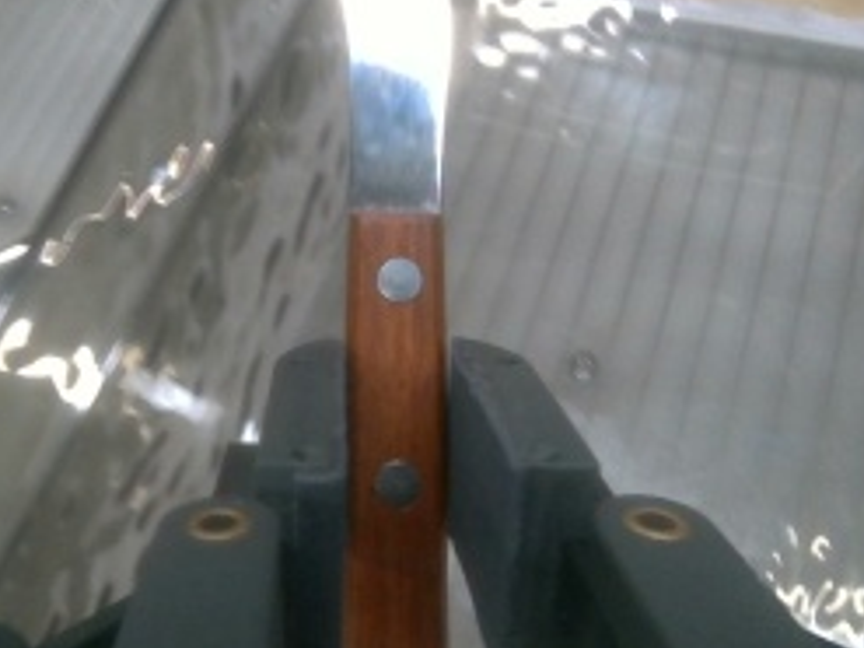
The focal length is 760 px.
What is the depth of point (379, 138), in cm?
8.6
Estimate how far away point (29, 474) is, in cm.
15.2
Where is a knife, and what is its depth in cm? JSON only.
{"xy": [397, 453], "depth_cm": 8.9}
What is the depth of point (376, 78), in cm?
8.6
